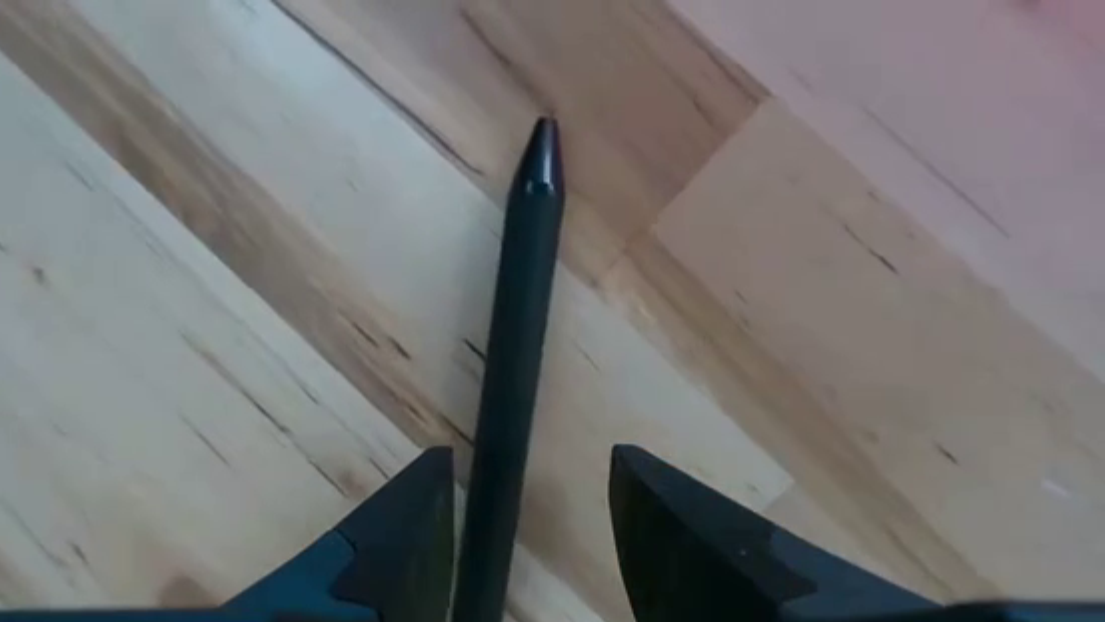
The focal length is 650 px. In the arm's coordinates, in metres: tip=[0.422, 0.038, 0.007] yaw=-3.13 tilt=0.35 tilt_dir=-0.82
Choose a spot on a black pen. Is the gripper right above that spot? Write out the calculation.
Black pen: at (506, 381)
Spot straight below the gripper: (551, 453)
Error right in the picture ≈ -0.008 m
Error up in the picture ≈ 0.014 m
Picture right, in the arm's axes = (cos(yaw), sin(yaw)) = (cos(-3.13), sin(-3.13)) = (-1.000, -0.012)
Picture up, in the arm's axes = (-sin(yaw), cos(yaw)) = (0.012, -1.000)
Move = error right × picture right + error up × picture up = -0.008 × (-1.000, -0.012) + 0.014 × (0.012, -1.000) = (0.008, -0.014) m
New position = tip + move = (0.422, 0.038) + (0.008, -0.014) = (0.430, 0.024) m
Distance to move = √(0.008² + (-0.014)²) = 0.016 m
Lined up (within 0.02 m)? 0.016 < 0.02, so yes
